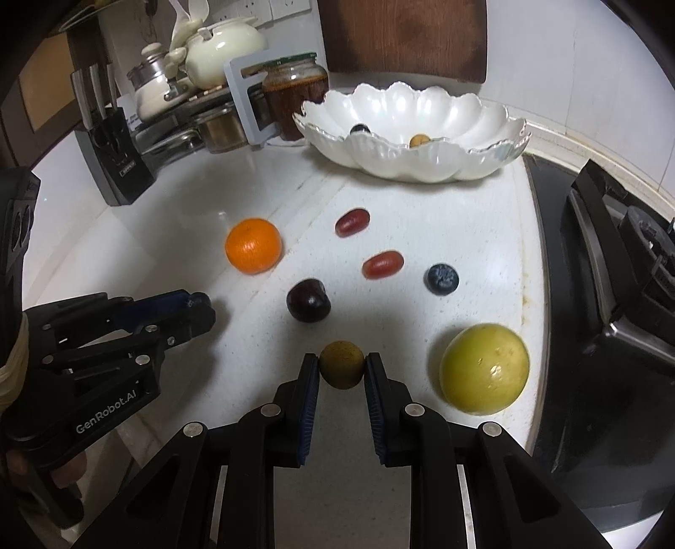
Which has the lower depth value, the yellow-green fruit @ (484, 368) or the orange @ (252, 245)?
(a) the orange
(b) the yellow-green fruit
(b)
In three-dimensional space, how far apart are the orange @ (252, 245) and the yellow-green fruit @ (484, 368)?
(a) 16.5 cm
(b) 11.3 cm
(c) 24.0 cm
(a)
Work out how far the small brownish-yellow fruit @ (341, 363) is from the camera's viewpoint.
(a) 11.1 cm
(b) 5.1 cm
(a)
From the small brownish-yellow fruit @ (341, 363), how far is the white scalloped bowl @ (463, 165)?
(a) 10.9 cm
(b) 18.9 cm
(b)
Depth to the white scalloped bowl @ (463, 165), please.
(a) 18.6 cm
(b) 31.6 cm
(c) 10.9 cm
(a)
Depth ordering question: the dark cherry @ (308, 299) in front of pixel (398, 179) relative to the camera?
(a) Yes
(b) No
(a)
